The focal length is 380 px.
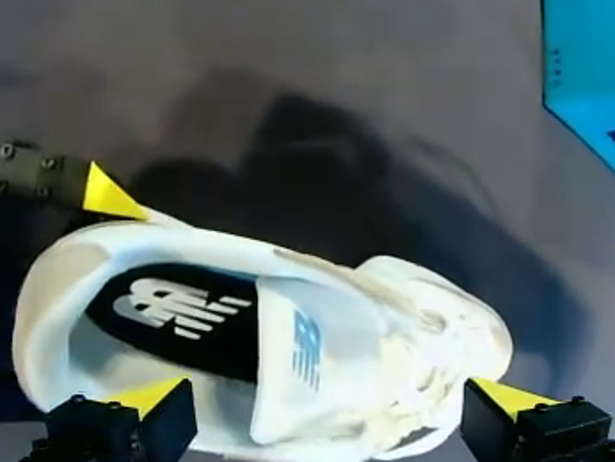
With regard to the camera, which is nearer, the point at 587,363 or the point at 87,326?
the point at 87,326

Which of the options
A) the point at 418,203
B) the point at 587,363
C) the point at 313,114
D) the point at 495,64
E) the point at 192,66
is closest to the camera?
the point at 192,66

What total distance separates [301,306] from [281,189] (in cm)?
10.7

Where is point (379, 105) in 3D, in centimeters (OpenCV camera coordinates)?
(4.8, -8.6, 24.3)

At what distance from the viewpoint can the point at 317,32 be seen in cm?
22.4

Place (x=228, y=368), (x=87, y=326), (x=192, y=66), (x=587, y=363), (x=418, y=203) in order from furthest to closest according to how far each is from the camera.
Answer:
(x=587, y=363), (x=418, y=203), (x=192, y=66), (x=228, y=368), (x=87, y=326)

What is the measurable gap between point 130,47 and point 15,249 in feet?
0.433

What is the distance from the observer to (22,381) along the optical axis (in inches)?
3.68

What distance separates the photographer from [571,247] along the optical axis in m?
0.348

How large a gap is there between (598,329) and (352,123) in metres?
0.465

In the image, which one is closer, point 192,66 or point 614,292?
point 192,66

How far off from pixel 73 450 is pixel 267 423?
7.0 centimetres

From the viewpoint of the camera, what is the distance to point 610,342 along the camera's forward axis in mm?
428

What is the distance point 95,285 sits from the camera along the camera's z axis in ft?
0.331

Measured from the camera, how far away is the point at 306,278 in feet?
0.416

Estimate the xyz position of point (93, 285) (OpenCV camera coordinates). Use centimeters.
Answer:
(-6.6, 1.6, 10.0)

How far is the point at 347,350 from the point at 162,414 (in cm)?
7.1

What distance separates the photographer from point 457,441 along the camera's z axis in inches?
11.64

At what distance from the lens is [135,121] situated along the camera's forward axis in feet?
0.615

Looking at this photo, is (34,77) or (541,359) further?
(541,359)

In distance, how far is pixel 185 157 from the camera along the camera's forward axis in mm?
199

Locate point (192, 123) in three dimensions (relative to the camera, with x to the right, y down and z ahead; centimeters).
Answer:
(-6.5, -6.1, 20.0)

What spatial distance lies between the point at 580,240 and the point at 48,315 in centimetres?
47.9
